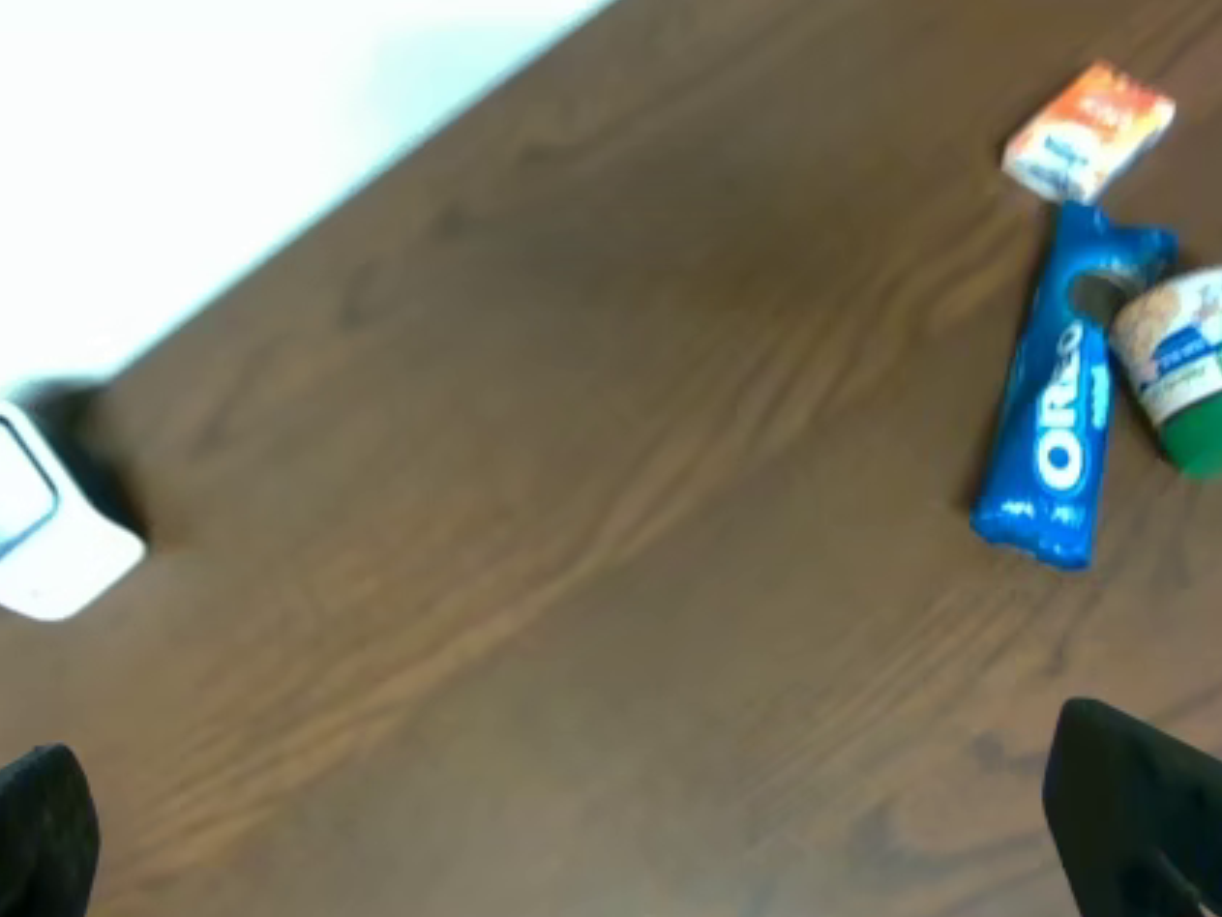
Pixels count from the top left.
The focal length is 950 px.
Drag the round tub at (1206, 361) horizontally toward the nearest side edge of the frame. Which of its sides is at the back, left or right?
Left

Tapping the round tub at (1206, 361) on its left edge sends it which way, toward the centre or away from the centre of the image?
Away from the centre

